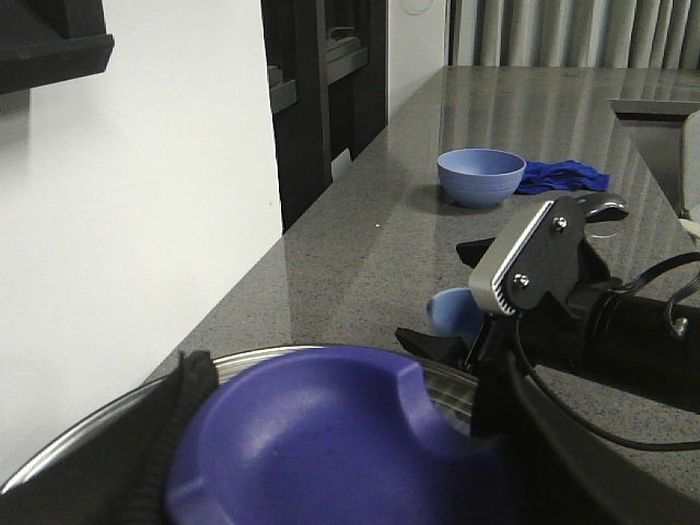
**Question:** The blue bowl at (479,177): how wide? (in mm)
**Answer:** 126

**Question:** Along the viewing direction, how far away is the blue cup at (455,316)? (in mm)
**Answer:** 475

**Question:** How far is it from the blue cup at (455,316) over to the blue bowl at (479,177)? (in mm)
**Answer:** 411

